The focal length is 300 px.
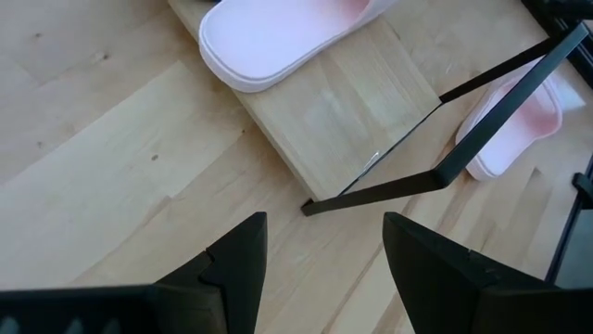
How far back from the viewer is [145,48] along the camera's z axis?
28.5cm

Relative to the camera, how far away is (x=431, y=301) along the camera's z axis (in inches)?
3.01

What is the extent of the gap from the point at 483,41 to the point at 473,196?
0.859 ft

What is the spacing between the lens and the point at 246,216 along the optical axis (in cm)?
28.9

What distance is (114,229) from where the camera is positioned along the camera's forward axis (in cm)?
24.8

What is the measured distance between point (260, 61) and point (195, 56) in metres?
0.097

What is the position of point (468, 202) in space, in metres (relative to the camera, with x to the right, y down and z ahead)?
(0.226, 0.042, 0.398)

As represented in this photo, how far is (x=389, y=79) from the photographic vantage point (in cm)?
31.6

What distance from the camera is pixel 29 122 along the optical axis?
24.1 cm

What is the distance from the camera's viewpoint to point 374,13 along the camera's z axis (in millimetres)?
309

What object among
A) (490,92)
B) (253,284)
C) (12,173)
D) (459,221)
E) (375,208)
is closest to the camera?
(253,284)

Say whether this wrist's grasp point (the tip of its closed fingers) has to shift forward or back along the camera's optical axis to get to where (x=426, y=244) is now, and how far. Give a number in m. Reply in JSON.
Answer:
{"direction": "back", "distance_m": 0.030}

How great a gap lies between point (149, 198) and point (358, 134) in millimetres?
200

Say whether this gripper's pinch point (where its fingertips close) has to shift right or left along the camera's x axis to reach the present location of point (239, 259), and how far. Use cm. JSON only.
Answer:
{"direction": "left", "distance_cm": 2.4}

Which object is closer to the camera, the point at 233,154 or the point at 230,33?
the point at 230,33

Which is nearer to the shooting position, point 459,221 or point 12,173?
point 12,173

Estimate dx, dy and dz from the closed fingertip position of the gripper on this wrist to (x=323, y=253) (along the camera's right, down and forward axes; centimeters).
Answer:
(1.6, 6.7, 20.1)

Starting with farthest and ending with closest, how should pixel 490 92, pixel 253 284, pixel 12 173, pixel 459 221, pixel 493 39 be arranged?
1. pixel 493 39
2. pixel 490 92
3. pixel 459 221
4. pixel 12 173
5. pixel 253 284

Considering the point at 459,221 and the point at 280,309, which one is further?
the point at 459,221

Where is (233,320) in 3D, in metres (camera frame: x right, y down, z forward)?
(-0.015, 0.033, 0.066)

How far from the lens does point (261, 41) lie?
0.814ft

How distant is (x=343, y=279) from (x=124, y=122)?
260 mm

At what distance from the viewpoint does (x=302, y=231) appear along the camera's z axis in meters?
0.307

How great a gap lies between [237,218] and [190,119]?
10.5 centimetres

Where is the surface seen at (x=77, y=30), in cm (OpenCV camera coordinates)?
(-20.0, -12.7, 26.7)

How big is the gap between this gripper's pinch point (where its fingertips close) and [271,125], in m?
0.167

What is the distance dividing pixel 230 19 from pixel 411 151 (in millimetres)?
261
